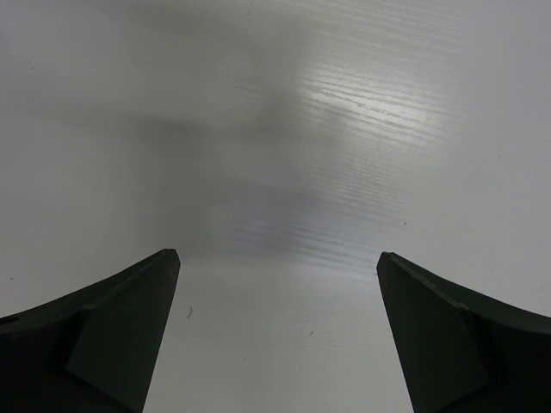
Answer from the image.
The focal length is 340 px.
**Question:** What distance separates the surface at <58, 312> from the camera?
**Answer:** Roughly 79 millimetres from the viewpoint.

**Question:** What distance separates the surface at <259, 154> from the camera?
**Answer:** Roughly 203 millimetres from the viewpoint.

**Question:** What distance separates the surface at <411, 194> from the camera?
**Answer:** Roughly 212 millimetres from the viewpoint.

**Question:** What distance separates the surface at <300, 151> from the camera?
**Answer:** Roughly 203 millimetres from the viewpoint.

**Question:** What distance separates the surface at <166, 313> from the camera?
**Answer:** Roughly 135 millimetres from the viewpoint.

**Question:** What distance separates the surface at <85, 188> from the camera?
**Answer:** Roughly 211 millimetres from the viewpoint.

